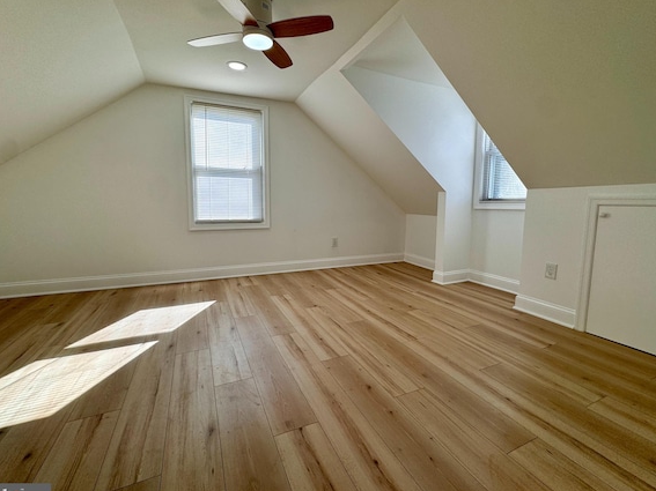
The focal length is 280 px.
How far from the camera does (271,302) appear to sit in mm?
2682

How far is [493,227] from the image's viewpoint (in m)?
3.10

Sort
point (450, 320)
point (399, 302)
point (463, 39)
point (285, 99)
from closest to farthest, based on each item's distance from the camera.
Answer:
1. point (463, 39)
2. point (450, 320)
3. point (399, 302)
4. point (285, 99)

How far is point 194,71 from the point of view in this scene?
2672 mm

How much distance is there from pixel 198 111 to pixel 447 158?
9.53ft

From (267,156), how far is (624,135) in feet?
10.4

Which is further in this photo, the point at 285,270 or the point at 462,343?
the point at 285,270

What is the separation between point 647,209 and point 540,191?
2.10ft

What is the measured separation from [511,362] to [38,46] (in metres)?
3.43

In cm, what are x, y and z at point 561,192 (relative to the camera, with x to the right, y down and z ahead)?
(184, -43, 217)

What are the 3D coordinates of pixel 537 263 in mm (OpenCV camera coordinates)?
(1771, 150, 2352)

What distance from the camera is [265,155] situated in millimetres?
3500

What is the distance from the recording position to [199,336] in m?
2.00

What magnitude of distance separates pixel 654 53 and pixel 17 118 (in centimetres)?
395

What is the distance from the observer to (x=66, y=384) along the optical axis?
1482 mm

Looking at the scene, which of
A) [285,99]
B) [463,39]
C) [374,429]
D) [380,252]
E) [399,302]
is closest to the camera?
[374,429]

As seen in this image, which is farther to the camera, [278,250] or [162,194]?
[278,250]

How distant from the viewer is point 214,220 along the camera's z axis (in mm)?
3393

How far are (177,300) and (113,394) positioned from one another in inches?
53.5

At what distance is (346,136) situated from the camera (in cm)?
357

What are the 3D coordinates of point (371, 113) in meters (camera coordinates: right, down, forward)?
(0.45, -1.37, 2.84)

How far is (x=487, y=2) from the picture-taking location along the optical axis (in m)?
1.48

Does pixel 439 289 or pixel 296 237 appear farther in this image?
pixel 296 237
